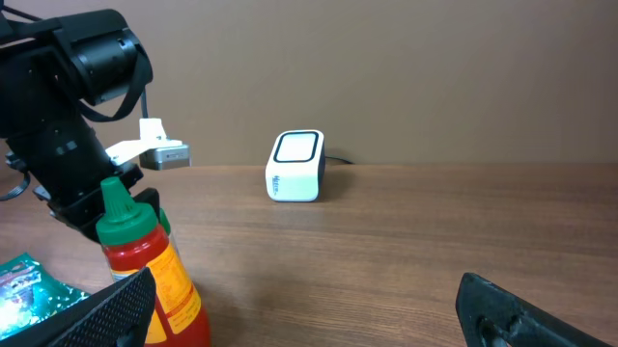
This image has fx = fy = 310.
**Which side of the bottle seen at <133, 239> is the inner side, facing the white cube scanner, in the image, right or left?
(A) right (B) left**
A

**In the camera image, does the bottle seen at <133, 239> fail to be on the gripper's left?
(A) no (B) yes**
A

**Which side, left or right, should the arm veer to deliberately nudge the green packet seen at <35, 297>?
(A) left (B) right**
A

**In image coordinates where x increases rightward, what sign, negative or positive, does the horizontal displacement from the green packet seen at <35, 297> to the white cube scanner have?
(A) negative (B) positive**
B

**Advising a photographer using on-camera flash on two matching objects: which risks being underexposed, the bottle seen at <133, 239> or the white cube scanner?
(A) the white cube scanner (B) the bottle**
A

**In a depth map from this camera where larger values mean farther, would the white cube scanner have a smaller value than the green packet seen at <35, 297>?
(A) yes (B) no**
B

